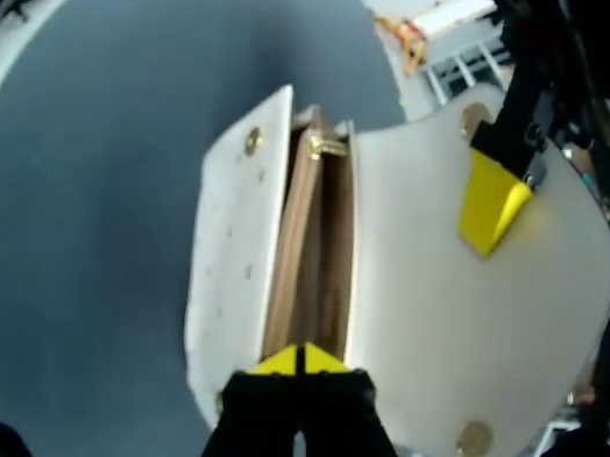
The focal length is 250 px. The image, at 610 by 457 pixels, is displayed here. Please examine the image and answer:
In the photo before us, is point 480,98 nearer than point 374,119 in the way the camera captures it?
Yes

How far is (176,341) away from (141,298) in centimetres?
4.7

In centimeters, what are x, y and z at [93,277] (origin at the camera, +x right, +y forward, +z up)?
(-16.9, 14.2, -3.4)

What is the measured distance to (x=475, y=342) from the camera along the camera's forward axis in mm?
84

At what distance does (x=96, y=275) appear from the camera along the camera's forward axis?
0.472ft

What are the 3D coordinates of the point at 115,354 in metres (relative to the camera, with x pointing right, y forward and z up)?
(-0.155, 0.139, -0.098)

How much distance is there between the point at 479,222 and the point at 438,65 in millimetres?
4021

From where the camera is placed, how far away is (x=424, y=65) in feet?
8.578

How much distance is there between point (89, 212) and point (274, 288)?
0.173 metres

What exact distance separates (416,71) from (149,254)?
11.886ft

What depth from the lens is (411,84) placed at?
2.368m

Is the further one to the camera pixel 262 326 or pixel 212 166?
pixel 212 166

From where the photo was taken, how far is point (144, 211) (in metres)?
0.177

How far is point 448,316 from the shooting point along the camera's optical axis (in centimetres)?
9.9

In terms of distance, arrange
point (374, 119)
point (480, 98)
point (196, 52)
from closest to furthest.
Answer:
point (480, 98) → point (196, 52) → point (374, 119)

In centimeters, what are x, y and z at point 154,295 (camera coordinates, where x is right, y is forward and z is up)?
(-12.3, 17.0, -5.2)

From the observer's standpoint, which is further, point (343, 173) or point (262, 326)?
point (343, 173)

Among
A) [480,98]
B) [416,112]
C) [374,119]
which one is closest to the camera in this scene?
[480,98]

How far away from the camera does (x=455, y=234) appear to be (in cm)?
10.2

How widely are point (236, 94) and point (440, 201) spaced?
0.779 feet

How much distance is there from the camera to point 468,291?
0.093m

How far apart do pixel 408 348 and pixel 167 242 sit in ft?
0.632

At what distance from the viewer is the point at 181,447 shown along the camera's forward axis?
14.3cm
